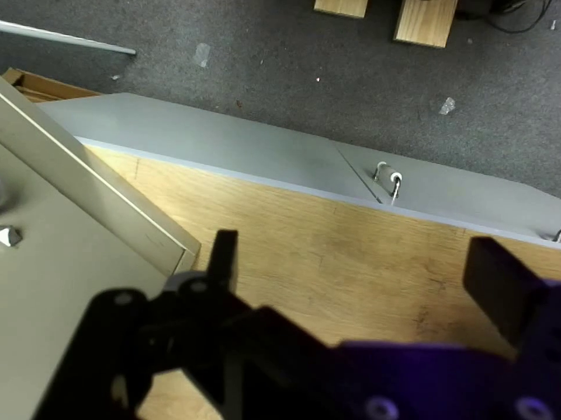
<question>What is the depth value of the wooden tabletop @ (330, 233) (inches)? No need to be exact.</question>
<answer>21 in</answer>
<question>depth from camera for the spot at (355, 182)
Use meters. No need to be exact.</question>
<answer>0.73 m</answer>
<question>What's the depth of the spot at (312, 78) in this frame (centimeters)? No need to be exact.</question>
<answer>133 cm</answer>
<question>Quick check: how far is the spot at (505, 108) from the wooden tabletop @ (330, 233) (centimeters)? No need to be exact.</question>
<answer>113 cm</answer>
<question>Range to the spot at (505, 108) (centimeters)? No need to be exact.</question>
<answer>138 cm</answer>
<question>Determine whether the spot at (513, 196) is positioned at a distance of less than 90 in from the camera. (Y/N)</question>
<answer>Y</answer>
